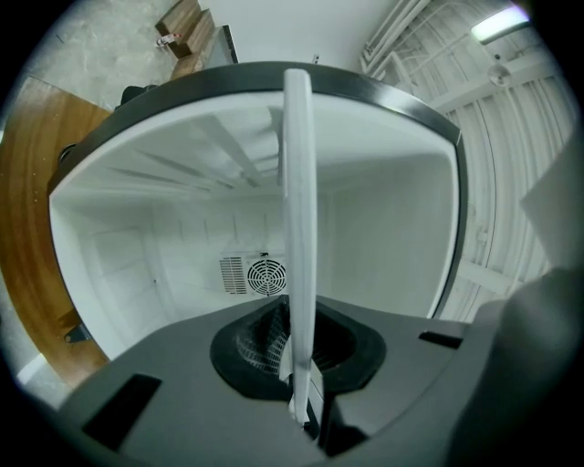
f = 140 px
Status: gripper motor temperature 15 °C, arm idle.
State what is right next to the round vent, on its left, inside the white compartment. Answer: A rectangular slotted vent
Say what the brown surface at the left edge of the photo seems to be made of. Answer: Wood
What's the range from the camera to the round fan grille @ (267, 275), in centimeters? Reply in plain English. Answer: The round fan grille @ (267, 275) appears at a camera distance of 26.7 cm.
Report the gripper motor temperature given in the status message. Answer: The gripper motor temperature is 15 °C.
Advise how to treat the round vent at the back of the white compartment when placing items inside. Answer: Keep it clear and unblocked
